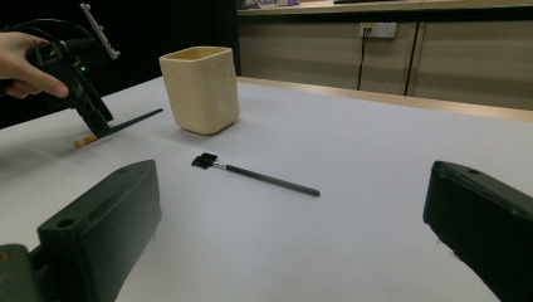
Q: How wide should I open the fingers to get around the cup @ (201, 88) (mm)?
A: 98 mm
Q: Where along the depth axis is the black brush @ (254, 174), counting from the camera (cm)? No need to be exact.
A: 30 cm
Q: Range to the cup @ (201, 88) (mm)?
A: 357 mm
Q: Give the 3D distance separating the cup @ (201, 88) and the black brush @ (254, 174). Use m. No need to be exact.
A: 0.14 m
